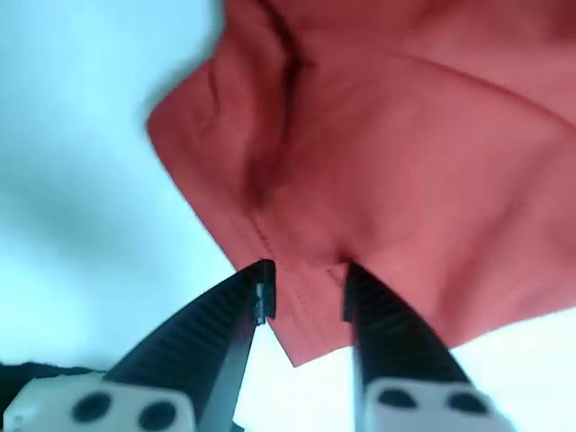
[request] How far back from the lens is point 387,51?
[reply] Approx. 119 millimetres
[request] In this image, which is closer: point 327,222 or point 445,36?
[reply] Point 445,36
[request] Which has the larger depth value, point 137,337 or point 549,179?
[reply] Point 137,337
[request] Could you estimate how far point 318,244 is from the camera?
[reply] Approx. 144 millimetres
[request] So how far away from us is point 75,177 in this picture?
[reply] Approx. 138 millimetres
[request] Can you estimate how far point 387,51 is from point 75,177?
[reply] Approx. 109 millimetres
[request] Roughly how far is point 549,179 from point 445,36 in the actual scene?
[reply] Approx. 58 millimetres
